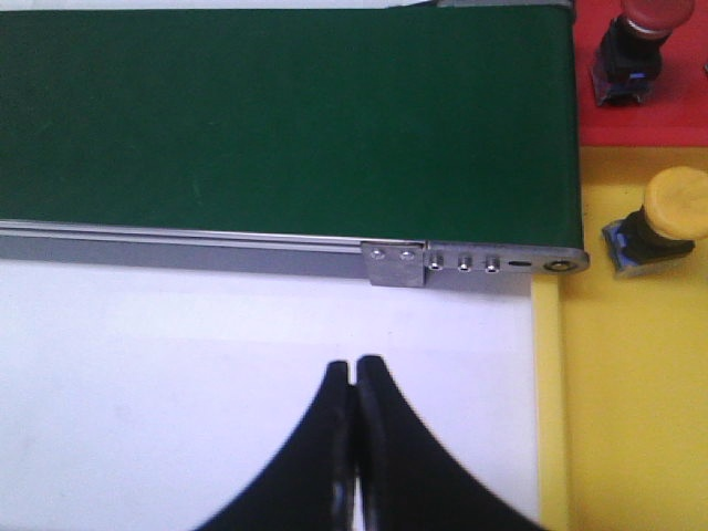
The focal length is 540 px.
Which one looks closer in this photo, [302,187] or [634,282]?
[302,187]

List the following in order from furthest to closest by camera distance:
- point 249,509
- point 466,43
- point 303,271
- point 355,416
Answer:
point 303,271 → point 466,43 → point 355,416 → point 249,509

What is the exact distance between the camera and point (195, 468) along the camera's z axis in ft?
1.065

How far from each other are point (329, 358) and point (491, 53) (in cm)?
20.5

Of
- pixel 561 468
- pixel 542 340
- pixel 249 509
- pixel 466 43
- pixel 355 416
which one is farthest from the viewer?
pixel 466 43

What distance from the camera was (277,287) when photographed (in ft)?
1.172

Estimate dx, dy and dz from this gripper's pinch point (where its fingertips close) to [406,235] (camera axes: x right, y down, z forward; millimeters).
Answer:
(26, -41, 168)

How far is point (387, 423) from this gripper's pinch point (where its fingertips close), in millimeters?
32

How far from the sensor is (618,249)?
312mm

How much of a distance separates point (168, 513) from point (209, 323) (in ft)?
0.368

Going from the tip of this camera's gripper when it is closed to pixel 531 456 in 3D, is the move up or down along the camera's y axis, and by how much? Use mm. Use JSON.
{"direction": "down", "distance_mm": 82}

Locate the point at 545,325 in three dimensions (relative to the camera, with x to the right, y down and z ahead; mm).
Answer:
(107, 40, 300)

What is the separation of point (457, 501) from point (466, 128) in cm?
26.2

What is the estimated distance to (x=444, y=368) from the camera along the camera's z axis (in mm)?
328

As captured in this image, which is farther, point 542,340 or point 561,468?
point 542,340

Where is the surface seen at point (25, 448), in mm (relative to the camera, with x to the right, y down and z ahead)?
(-201, 121, 340)

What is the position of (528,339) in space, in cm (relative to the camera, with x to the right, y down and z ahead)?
(10.6, 5.2, 32.8)

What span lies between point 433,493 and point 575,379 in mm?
279

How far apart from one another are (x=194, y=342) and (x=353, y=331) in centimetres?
10.3

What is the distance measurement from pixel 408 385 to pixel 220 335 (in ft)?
0.406

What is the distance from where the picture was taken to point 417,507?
6.4cm

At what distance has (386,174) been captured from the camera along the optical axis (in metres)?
0.298

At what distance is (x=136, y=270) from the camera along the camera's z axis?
0.374 metres

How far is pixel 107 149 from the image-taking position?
324 millimetres

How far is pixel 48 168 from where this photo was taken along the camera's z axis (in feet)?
1.062

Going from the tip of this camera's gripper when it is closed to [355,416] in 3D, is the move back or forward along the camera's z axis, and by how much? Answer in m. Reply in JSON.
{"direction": "back", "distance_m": 0.027}

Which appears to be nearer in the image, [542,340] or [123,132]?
[542,340]
